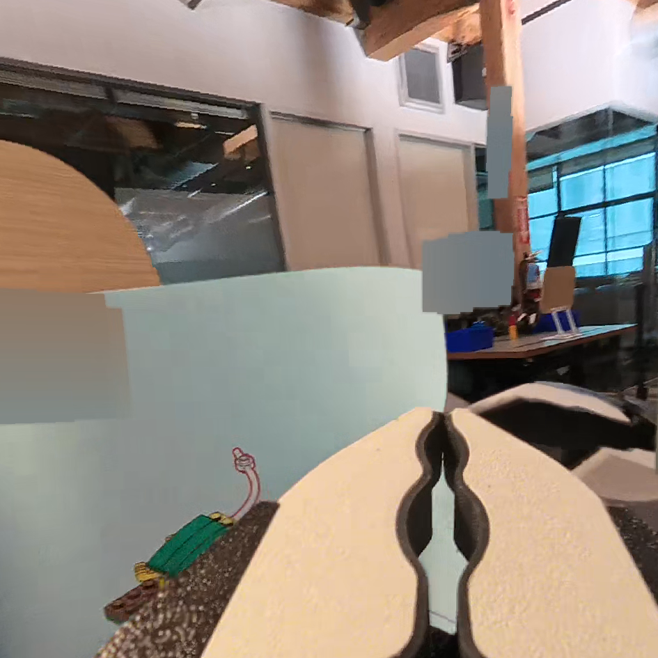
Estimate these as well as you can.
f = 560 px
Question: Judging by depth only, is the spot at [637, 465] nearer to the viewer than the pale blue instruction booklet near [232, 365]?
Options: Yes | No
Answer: Yes

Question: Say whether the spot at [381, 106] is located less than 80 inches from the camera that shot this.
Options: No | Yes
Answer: No

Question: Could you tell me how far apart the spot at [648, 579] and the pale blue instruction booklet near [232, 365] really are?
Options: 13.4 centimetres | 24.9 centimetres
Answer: 13.4 centimetres

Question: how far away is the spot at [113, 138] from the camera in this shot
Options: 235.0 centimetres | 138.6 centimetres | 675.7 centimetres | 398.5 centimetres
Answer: 398.5 centimetres

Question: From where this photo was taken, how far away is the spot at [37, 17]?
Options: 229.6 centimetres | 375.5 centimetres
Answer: 375.5 centimetres

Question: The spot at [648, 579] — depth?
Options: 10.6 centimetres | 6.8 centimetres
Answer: 6.8 centimetres

